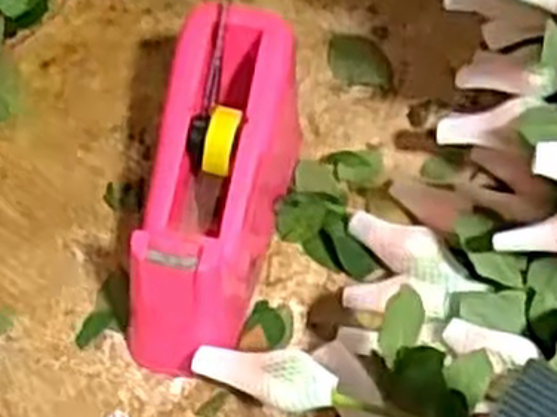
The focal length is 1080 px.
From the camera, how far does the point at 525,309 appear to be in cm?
61.6

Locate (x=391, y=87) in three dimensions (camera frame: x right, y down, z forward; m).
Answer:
(0.078, -0.083, 0.759)

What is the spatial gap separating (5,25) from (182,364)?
0.976 feet

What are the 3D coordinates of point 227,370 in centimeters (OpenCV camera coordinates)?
(-2.8, 9.0, 59.6)

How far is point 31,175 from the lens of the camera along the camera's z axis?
70.9 centimetres

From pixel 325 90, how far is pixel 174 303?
0.239 metres

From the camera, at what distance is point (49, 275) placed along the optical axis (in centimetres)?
67.0

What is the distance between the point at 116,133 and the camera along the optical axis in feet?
2.388

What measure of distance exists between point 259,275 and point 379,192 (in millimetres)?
98

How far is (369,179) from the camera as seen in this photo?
709 mm

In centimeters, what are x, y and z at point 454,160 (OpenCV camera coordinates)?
(11.6, -3.1, 72.6)

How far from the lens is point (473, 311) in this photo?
0.607m

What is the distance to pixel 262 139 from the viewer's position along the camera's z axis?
0.622 meters

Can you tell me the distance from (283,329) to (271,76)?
15.1 cm

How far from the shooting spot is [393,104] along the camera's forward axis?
0.751 metres

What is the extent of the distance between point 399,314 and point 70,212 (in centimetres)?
24.4

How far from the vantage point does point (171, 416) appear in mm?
620

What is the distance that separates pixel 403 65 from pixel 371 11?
55mm
